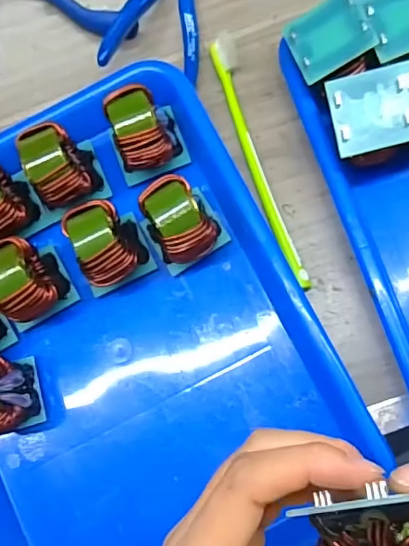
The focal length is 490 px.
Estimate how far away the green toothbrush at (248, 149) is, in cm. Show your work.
Edge pixels: (220, 36), (303, 290)
Real size across the line of sight ≈ 18.4 cm
Size in the image = √((303 - 220)² + (290 - 36)²) = 267 px
Distance = focal length · real size / size in the image = 490 · 18.4 / 267 = 33.8 cm
